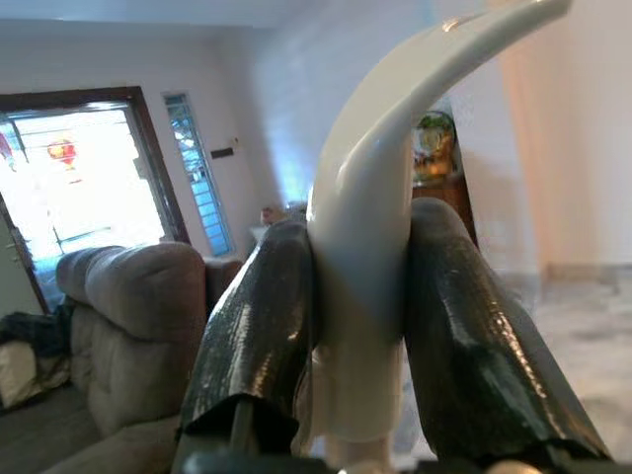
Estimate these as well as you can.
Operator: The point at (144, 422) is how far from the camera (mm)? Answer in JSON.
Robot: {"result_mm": 895}
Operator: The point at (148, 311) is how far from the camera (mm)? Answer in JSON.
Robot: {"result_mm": 889}
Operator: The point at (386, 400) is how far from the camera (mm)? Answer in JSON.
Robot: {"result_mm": 95}
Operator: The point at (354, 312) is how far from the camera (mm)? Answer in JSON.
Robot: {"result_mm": 80}
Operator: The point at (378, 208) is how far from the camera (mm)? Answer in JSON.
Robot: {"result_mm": 72}
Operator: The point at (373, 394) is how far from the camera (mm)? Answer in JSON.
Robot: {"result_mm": 92}
